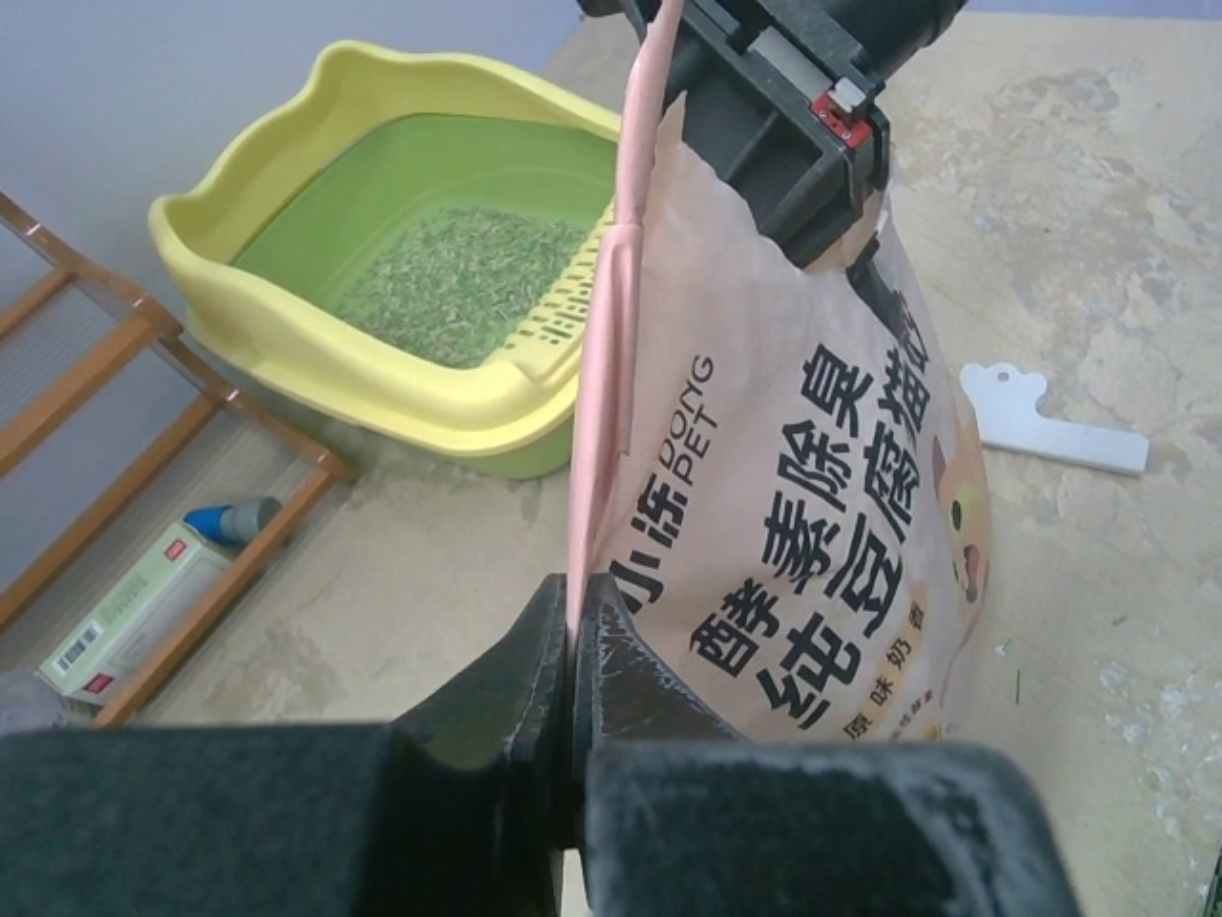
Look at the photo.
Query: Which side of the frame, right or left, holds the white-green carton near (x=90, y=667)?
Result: Left.
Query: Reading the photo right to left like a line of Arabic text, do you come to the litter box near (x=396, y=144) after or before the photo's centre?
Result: After.
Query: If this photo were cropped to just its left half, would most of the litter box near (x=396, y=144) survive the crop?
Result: Yes.
